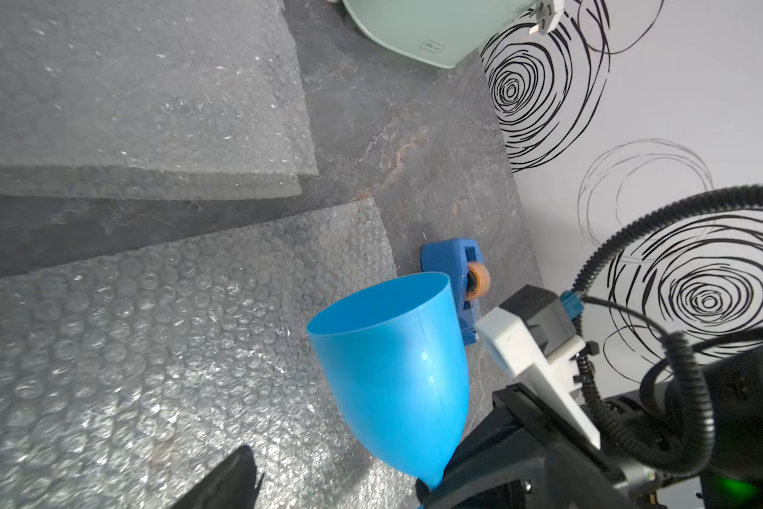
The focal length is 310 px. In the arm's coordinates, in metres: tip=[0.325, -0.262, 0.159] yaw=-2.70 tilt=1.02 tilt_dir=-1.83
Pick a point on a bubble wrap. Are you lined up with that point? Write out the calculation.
Bubble wrap: at (137, 360)
Where the gripper would land, going straight down: (227, 406)
Gap right in the image ≈ -0.048 m
Gap up in the image ≈ 0.027 m
Image right, in the arm's axes = (cos(yaw), sin(yaw)) = (cos(-2.70), sin(-2.70)) = (-0.904, -0.427)
Image up, in the arm's axes = (-sin(yaw), cos(yaw)) = (0.427, -0.904)
Move = gap right × image right + gap up × image up = -0.048 × (-0.904, -0.427) + 0.027 × (0.427, -0.904) = (0.055, -0.004) m
Target = tip + move = (0.325, -0.262) + (0.055, -0.004) = (0.380, -0.266) m
Length of the move = √(0.055² + (-0.004)²) = 0.055 m
Lined up (within 0.02 m)? 0.055 ≥ 0.02, so no
